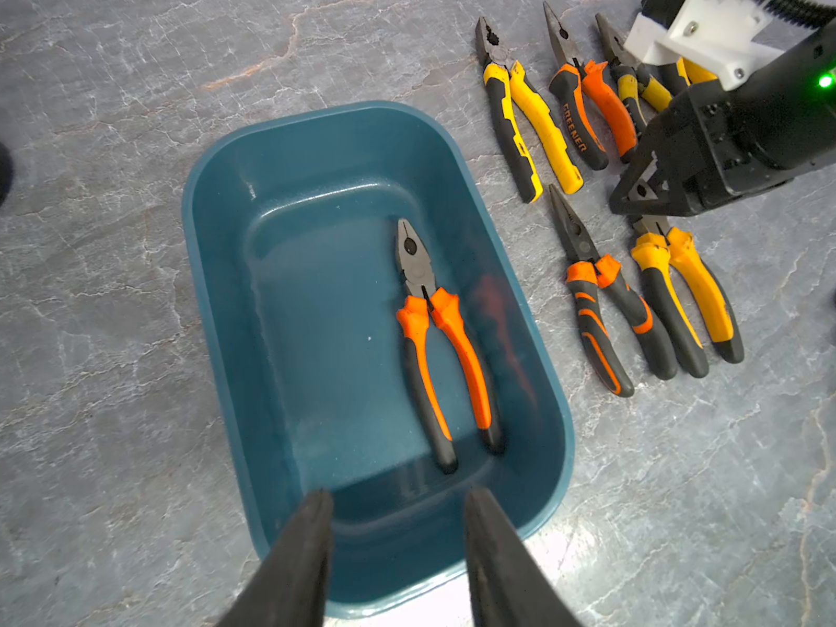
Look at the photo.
Is the orange-handled pliers at pixel (576, 77) inside 10 centimeters of the manipulator's finger tips? Write 1 for yes and 0 for no.
Answer:
0
